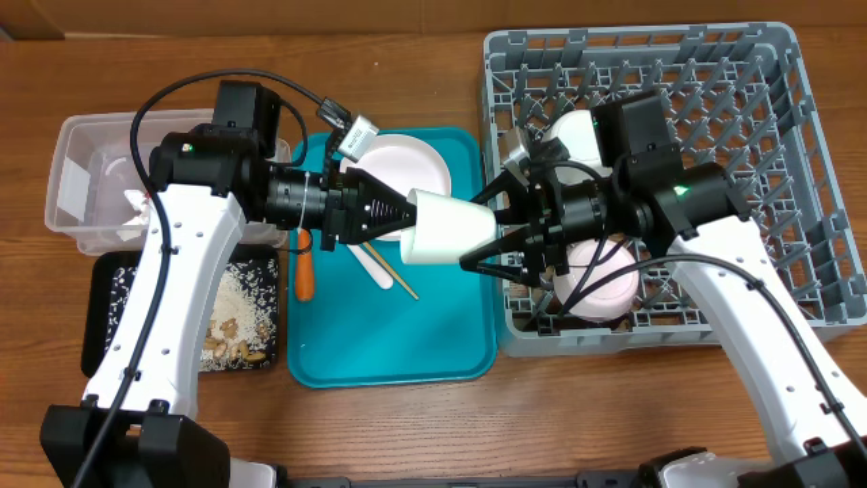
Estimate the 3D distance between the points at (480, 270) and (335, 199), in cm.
15.3
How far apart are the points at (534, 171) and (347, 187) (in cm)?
19.1
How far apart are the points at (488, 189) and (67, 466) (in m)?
0.425
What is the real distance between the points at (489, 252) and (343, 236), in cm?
14.6
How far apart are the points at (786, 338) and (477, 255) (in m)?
0.261
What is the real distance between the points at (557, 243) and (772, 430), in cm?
22.3
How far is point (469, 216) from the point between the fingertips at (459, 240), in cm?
3.7
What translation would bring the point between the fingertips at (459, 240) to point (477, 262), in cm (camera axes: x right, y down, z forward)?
1.5, 2.1, -3.5
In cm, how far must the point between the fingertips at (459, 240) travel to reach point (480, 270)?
4.4
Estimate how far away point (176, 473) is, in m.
0.400
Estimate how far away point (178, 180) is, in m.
0.488
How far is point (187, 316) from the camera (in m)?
0.441
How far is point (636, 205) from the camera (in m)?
0.512
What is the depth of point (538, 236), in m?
0.554
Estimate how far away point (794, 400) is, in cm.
41.6
